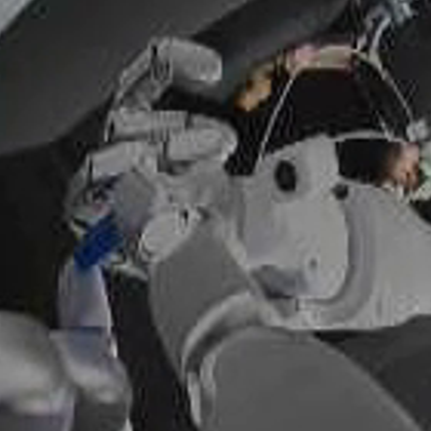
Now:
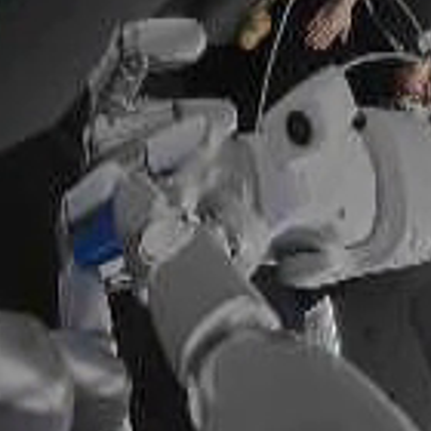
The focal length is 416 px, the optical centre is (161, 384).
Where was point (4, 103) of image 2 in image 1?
[11, 109]
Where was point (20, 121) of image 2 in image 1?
[22, 131]
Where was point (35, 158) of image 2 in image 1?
[27, 173]
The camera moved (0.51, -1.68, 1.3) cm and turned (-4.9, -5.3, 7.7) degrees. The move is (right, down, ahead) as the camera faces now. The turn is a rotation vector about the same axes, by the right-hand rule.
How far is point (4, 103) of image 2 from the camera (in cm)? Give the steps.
Match in image 1: (11, 109)
Lens distortion: too large to triangulate
Depth by eye ≈ 41.3 cm
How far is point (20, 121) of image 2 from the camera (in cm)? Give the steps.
Match in image 1: (22, 131)
Lens distortion: too large to triangulate
Depth by eye ≈ 51.4 cm
